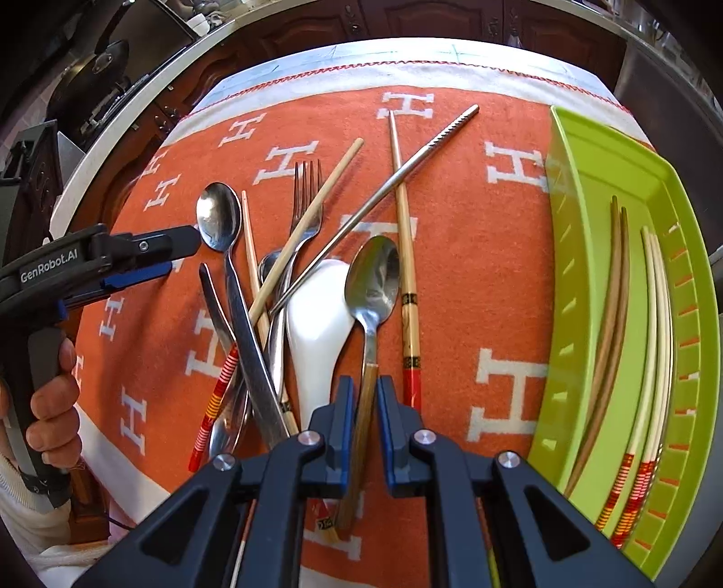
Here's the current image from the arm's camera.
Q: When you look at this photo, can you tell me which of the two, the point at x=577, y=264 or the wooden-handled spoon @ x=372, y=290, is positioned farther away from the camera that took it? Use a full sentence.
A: Of the pair the point at x=577, y=264 and the wooden-handled spoon @ x=372, y=290, the one farther out is the wooden-handled spoon @ x=372, y=290.
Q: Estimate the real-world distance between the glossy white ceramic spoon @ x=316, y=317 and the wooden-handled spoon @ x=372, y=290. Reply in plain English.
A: Straight-line distance, the glossy white ceramic spoon @ x=316, y=317 to the wooden-handled spoon @ x=372, y=290: 3.0cm.
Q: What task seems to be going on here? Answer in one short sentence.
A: Utensils are being sorted from a pile into a basket.
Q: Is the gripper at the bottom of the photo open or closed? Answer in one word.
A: Open
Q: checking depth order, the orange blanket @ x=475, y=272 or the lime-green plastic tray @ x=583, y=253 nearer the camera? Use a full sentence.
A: In the depth comparison of the orange blanket @ x=475, y=272 and the lime-green plastic tray @ x=583, y=253, the closer one is the lime-green plastic tray.
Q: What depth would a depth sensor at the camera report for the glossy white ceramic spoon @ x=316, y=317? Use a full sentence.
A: The glossy white ceramic spoon @ x=316, y=317 is at a depth of 12.9cm.
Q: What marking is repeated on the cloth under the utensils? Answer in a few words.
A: White letter H shapes
